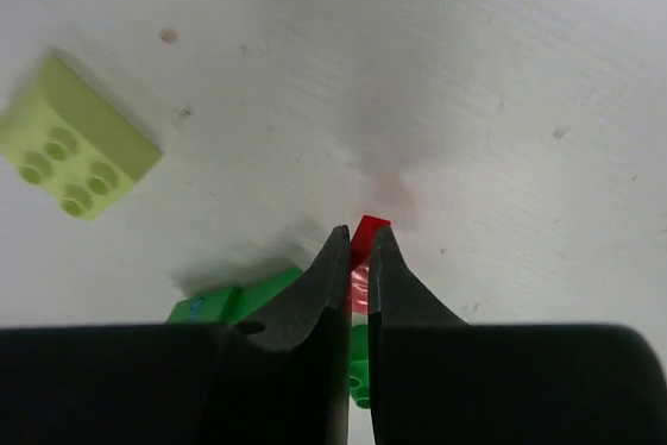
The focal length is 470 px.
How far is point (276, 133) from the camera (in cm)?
16.3
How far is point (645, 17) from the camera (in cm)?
13.1
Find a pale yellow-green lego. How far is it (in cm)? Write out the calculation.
Location: (79, 151)
Edge pixels: (16, 95), (126, 193)
Size in pixels = sqrt((126 - 16)^2 + (193 - 95)^2) = 147 px
Real size ≈ 4.9 cm
Distance = focal length * real size / size in pixels = 470 * 4.9 / 147 = 15.7 cm
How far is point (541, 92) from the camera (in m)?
0.146
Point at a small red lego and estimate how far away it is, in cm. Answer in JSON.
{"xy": [367, 230], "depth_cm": 13.9}
